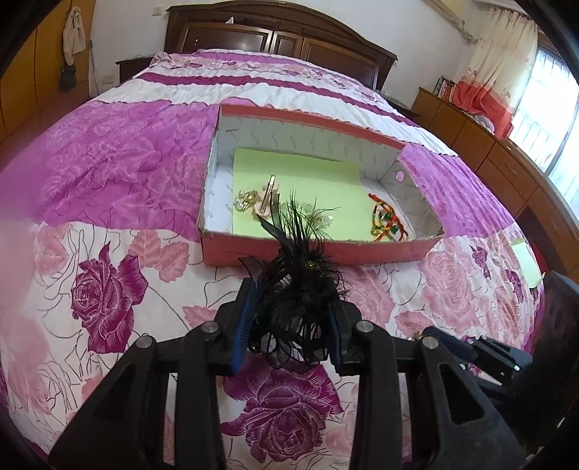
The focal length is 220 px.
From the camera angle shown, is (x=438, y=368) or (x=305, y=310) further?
(x=305, y=310)

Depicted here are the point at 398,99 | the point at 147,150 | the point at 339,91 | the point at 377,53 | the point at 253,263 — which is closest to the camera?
the point at 253,263

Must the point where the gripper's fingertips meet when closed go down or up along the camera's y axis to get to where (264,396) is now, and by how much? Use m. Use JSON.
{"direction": "down", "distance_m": 0.082}

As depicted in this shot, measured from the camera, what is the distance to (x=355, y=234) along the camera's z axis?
25.3 cm

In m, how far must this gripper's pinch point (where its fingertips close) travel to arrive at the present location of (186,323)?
0.083

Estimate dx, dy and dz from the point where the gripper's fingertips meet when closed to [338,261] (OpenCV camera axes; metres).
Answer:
(0.049, -0.007, 0.072)

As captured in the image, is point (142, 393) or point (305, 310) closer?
point (142, 393)

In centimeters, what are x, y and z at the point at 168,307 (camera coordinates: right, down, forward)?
(-9.1, 5.9, 14.8)

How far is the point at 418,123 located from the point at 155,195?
2.427 meters

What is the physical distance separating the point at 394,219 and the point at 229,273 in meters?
0.231

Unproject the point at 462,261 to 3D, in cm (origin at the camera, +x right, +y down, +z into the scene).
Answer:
(28.3, 4.9, 27.3)

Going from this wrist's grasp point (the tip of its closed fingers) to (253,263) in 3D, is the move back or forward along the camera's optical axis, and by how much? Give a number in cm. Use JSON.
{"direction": "forward", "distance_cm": 5.7}

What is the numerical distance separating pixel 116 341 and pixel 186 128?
1.017ft

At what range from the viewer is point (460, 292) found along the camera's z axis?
230 millimetres

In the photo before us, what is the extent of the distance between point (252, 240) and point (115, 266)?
0.126 meters

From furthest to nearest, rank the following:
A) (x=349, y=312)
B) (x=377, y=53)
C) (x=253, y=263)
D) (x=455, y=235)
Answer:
(x=377, y=53) → (x=455, y=235) → (x=253, y=263) → (x=349, y=312)

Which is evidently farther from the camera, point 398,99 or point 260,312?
point 398,99

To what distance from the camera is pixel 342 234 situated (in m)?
0.247

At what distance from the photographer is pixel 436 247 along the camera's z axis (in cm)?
27.9

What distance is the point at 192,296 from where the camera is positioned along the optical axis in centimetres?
16.2

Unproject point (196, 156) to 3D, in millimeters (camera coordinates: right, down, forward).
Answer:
(-122, -101, 273)

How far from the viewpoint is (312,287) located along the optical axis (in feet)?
0.346

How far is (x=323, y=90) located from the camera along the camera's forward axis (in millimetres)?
837

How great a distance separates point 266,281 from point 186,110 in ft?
1.437

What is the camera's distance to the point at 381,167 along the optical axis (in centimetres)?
32.7

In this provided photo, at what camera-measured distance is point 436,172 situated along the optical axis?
496 mm

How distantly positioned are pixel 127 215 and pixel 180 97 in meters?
0.443
